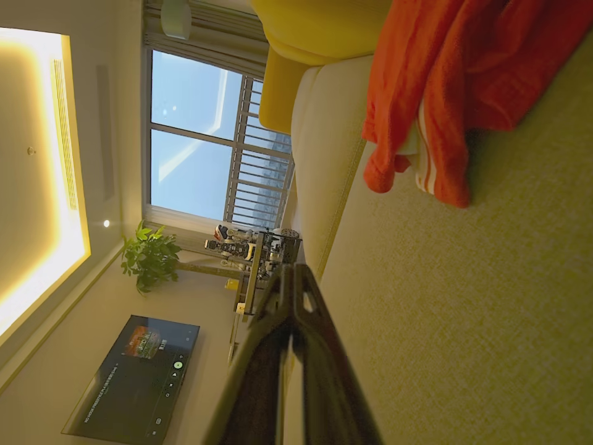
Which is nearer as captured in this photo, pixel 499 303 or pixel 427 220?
pixel 499 303

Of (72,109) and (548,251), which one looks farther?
(72,109)

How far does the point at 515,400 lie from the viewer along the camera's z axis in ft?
0.441

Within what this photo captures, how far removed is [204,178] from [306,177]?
3.621 meters

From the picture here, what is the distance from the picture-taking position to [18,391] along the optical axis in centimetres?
227.4

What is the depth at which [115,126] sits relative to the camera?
12.276 ft

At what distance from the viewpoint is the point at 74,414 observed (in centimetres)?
218.7

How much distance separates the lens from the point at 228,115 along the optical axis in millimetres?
3957

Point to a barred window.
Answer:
(208, 161)

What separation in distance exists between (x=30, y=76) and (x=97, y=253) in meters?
2.120

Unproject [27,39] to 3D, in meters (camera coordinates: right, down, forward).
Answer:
(-2.153, -1.473, 2.397)

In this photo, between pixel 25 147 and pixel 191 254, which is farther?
pixel 191 254

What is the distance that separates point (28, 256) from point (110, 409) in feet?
5.416

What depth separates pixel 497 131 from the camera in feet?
0.583

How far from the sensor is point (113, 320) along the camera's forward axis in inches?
121.64

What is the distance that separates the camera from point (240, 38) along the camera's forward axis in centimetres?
337.9

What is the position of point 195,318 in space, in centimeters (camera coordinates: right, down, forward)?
(-112.7, 107.2, 329.0)

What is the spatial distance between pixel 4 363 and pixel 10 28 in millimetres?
2607

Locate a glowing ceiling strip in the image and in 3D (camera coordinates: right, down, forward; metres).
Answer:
(63, 231), at (-2.513, 0.093, 3.177)
